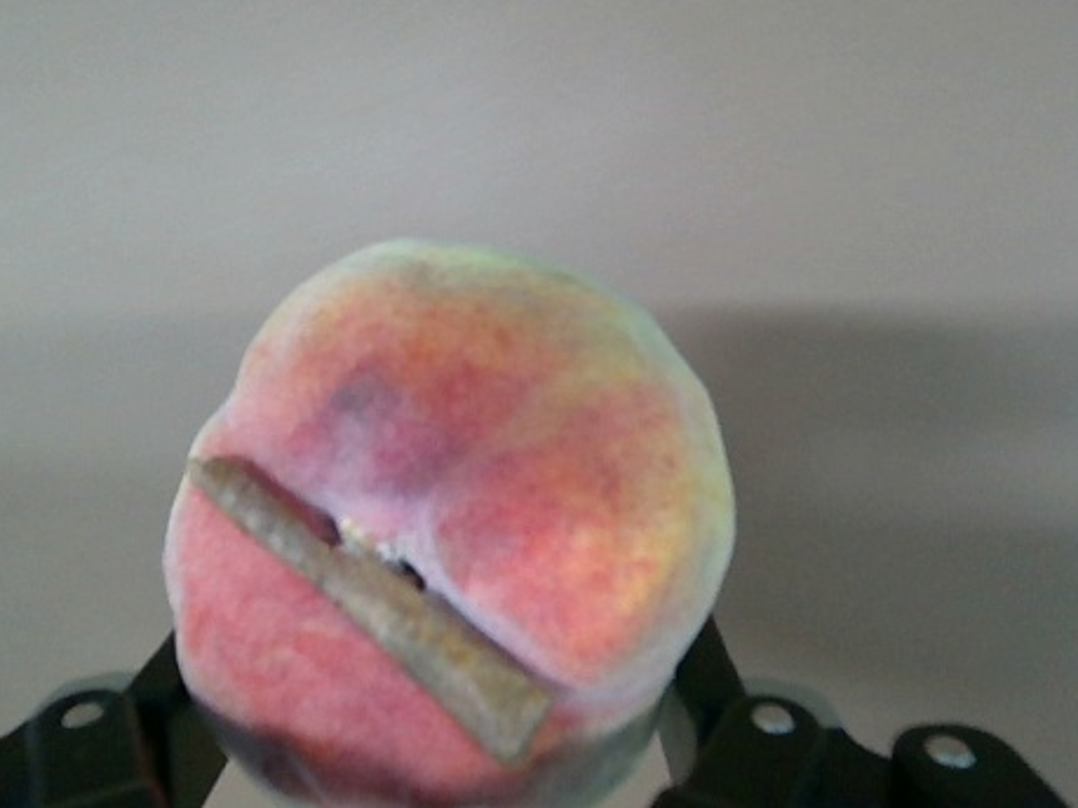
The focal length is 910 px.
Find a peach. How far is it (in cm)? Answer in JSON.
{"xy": [452, 529], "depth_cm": 10.4}
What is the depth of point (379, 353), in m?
0.112
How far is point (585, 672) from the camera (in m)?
0.101
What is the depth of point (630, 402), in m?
0.110
